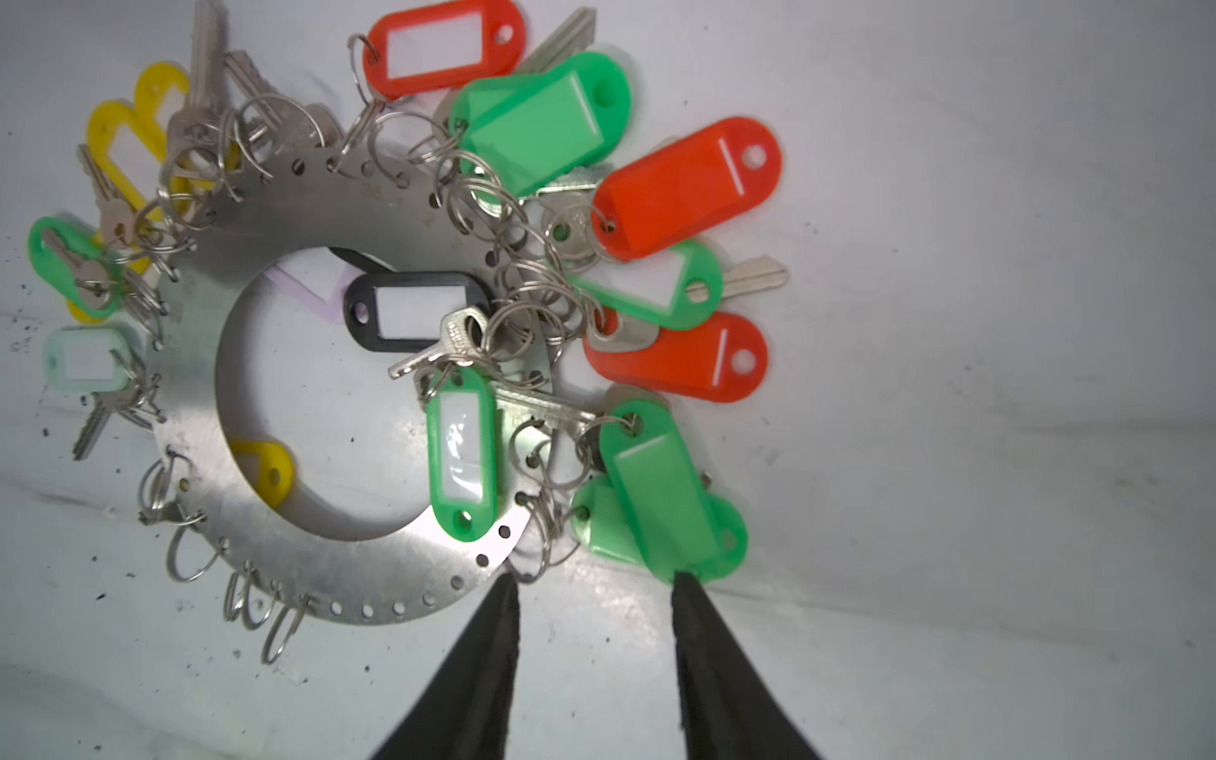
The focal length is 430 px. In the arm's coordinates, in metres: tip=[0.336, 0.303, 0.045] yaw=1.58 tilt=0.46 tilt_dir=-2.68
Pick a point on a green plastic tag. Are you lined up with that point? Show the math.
Green plastic tag: at (690, 534)
Going straight down, the gripper lands at: (608, 543)
Error right in the picture ≈ 0.023 m
Error up in the picture ≈ 0.006 m
Picture right, in the arm's axes = (cos(yaw), sin(yaw)) = (cos(1.58), sin(1.58)) = (-0.009, 1.000)
Picture up, in the arm's axes = (-sin(yaw), cos(yaw)) = (-1.000, -0.009)
Move = error right · picture right + error up · picture up = 0.023 · (-0.009, 1.000) + 0.006 · (-1.000, -0.009) = (-0.006, 0.023) m
Target = tip + move = (0.336, 0.303) + (-0.006, 0.023) = (0.330, 0.326) m
Distance to move = √((-0.006)² + 0.023²) = 0.024 m
Lined up (within 0.02 m)? 0.024 ≥ 0.02, so no
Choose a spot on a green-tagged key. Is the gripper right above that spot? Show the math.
Green-tagged key: at (555, 125)
Going straight down, the gripper lands at: (608, 543)
Error right in the picture ≈ -0.012 m
Error up in the picture ≈ 0.106 m
Picture right, in the arm's axes = (cos(yaw), sin(yaw)) = (cos(1.58), sin(1.58)) = (-0.009, 1.000)
Picture up, in the arm's axes = (-sin(yaw), cos(yaw)) = (-1.000, -0.009)
Move = error right · picture right + error up · picture up = -0.012 · (-0.009, 1.000) + 0.106 · (-1.000, -0.009) = (-0.106, -0.013) m
Target = tip + move = (0.336, 0.303) + (-0.106, -0.013) = (0.230, 0.290) m
Distance to move = √((-0.106)² + (-0.013)²) = 0.107 m
Lined up (within 0.02 m)? 0.107 ≥ 0.02, so no
